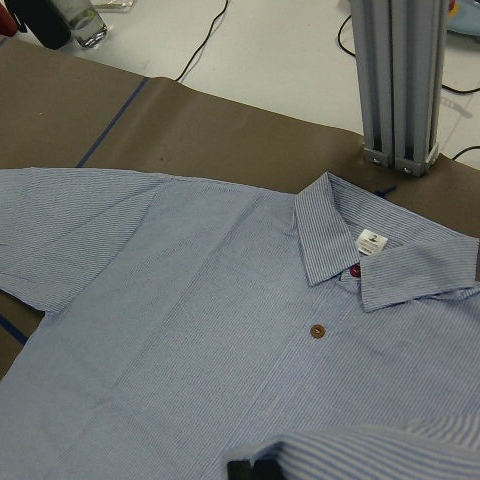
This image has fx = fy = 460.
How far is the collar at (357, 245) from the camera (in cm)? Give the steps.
Real span ≈ 16.6 cm
Endpoints: (295, 218), (455, 289)
Span in the image = √((455 − 295)² + (289 − 218)²) = 175 px
Depth = focal length × real span ÷ span in the image = 460 × 16.6 ÷ 175 = 43.6 cm
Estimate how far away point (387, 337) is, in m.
0.415
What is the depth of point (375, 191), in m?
0.487
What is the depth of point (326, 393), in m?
0.411
